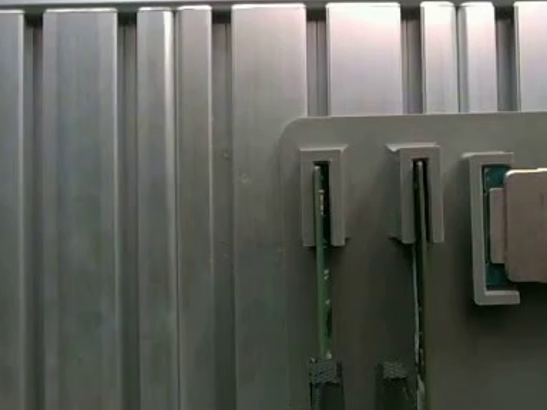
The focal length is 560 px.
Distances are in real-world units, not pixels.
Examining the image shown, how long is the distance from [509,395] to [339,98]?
13.9cm

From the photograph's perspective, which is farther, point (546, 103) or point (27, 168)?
point (27, 168)

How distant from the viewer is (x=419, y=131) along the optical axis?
0.732ft

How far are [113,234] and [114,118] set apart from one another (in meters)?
0.048

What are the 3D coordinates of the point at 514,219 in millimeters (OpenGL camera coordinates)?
(91, -6, -205)

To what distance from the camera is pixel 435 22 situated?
0.745 feet

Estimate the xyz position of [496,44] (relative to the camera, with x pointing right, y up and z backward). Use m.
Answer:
(0.097, 0.070, -0.231)

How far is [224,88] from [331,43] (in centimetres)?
4.9

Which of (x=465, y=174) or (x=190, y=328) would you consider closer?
(x=465, y=174)

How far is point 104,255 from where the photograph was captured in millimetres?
243

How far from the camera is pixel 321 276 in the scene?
0.668 ft

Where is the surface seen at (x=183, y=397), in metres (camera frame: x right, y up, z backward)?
(-0.037, -0.079, -0.241)

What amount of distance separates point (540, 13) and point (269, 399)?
19.7 cm

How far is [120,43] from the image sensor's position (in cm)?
24.3

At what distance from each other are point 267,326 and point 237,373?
0.023 metres

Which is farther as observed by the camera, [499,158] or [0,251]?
[0,251]

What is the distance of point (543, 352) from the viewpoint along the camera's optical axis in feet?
0.720

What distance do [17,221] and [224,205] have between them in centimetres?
8.6

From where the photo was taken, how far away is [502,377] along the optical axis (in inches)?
8.72

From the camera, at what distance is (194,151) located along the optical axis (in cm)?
23.9

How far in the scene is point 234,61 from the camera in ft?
0.773
